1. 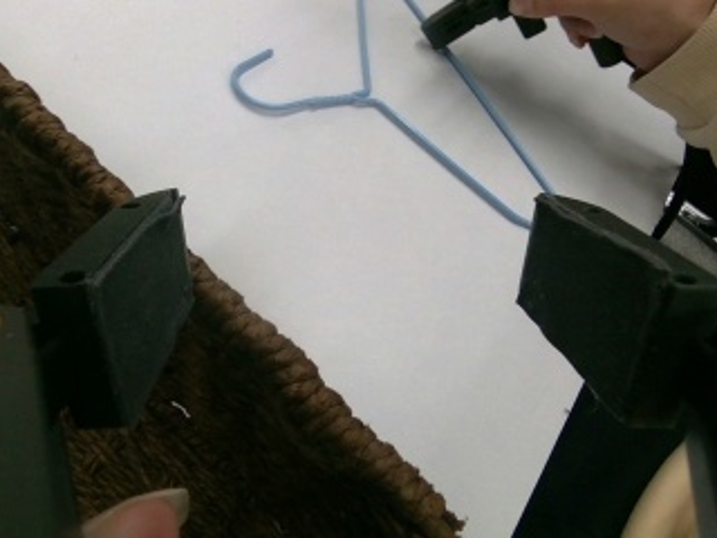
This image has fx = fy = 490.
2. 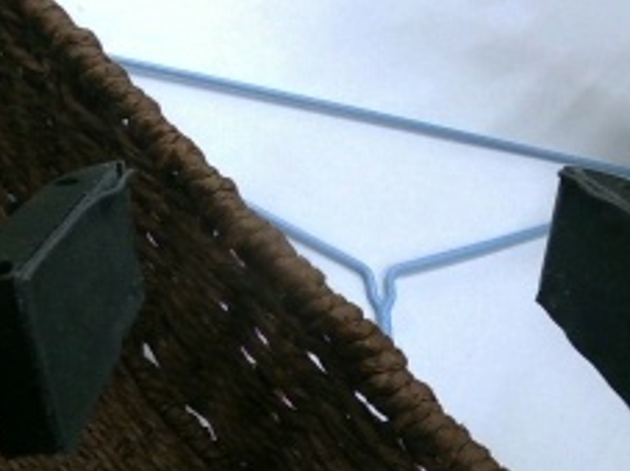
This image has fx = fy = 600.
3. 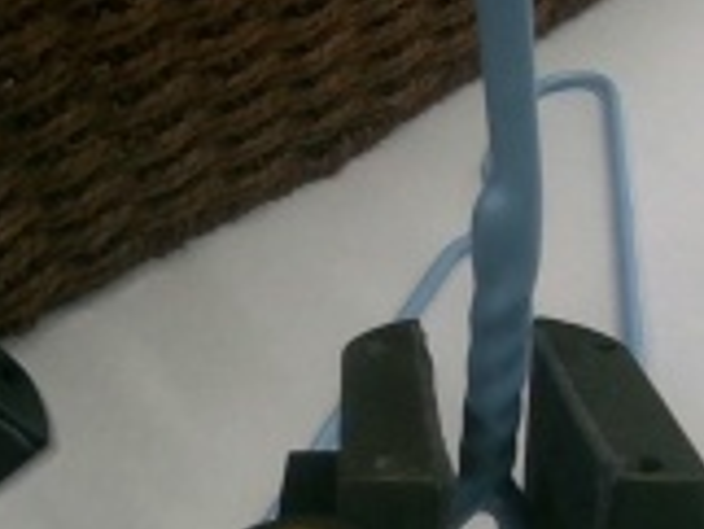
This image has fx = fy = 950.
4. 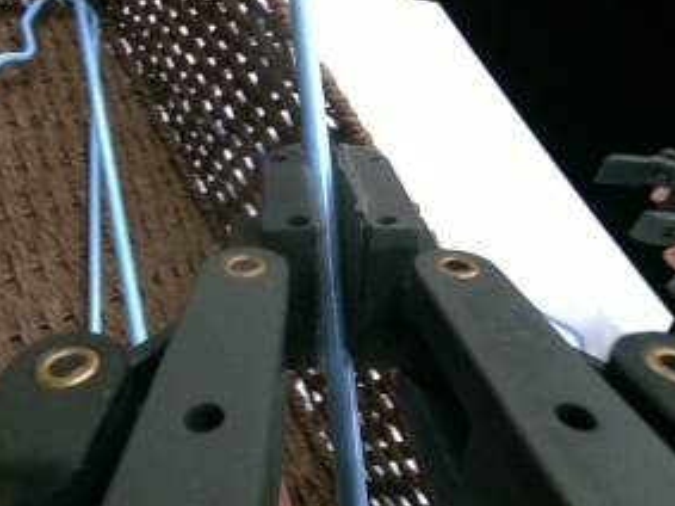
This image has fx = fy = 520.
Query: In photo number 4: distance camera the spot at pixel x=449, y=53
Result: 25.7 inches
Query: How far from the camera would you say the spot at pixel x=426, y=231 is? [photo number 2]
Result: 12.0 inches
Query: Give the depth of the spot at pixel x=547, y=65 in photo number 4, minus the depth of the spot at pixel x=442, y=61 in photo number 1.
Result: 37.0 inches
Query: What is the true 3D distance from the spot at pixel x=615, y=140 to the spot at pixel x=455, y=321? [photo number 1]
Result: 10.6 inches
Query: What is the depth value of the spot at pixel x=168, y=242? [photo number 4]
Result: 10.2 inches
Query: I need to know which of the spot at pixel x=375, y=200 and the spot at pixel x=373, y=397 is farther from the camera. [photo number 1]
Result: The spot at pixel x=375, y=200
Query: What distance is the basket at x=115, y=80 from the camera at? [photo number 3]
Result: 9.2 inches
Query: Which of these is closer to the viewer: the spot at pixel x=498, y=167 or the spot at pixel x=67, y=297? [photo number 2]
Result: The spot at pixel x=67, y=297
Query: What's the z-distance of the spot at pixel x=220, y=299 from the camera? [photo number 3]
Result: 10.6 inches
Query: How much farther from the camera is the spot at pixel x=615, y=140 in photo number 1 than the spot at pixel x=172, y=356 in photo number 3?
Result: 6.9 inches
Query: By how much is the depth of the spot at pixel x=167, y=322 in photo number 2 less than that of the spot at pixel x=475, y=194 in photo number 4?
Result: 12.9 inches
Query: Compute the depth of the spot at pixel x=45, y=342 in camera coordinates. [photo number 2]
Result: 2.9 inches
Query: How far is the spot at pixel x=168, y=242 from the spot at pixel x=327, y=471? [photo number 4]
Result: 5.5 inches
